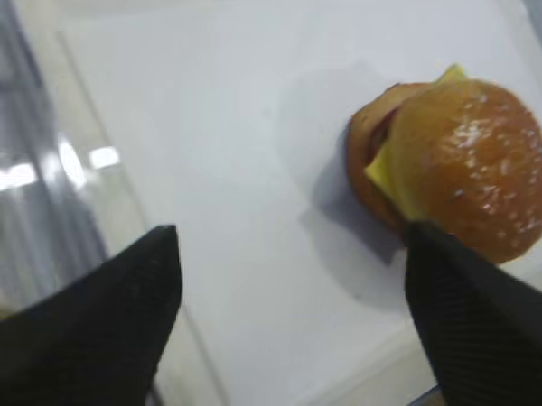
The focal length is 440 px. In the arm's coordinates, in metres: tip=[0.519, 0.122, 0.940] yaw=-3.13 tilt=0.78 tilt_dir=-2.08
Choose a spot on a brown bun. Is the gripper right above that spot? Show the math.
Brown bun: pixel (366, 121)
Where the gripper would land: (201, 281)
Offset right in the image ≈ 0.078 m
Offset up in the image ≈ 0.082 m
Image right, in the arm's axes = (cos(yaw), sin(yaw)) = (cos(-3.13), sin(-3.13)) = (-1.000, -0.012)
Image up, in the arm's axes = (-sin(yaw), cos(yaw)) = (0.012, -1.000)
Move = offset right · image right + offset up · image up = 0.078 · (-1.000, -0.012) + 0.082 · (0.012, -1.000) = (-0.077, -0.083) m
Goal = tip + move = (0.519, 0.122) + (-0.077, -0.083) = (0.442, 0.039) m
Length of the move = √((-0.077)² + (-0.083)²) = 0.113 m
Lined up (within 0.02 m)? 0.113 ≥ 0.02, so no
